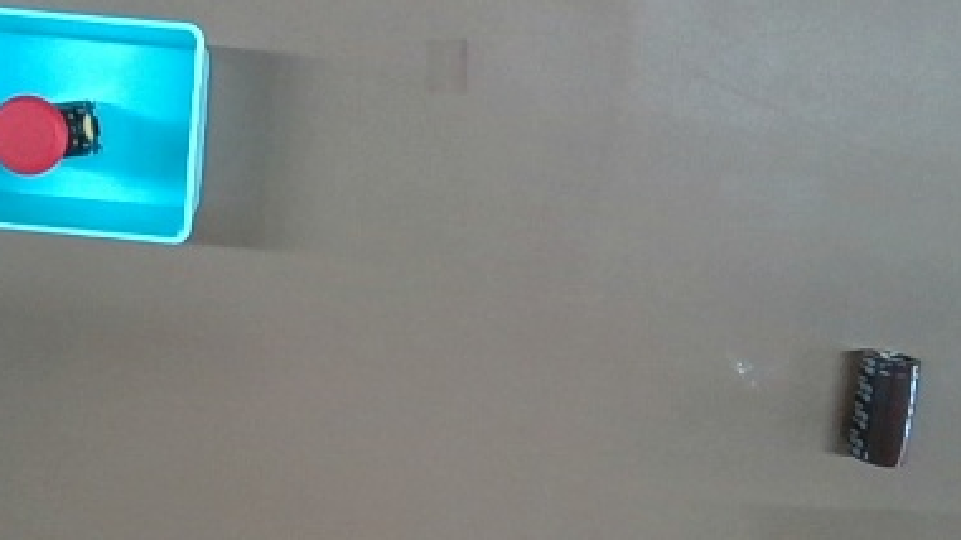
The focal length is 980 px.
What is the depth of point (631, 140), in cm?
55.2
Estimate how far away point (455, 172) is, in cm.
55.5
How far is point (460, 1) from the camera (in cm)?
54.4
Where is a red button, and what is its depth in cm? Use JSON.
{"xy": [29, 135], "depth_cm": 47.7}
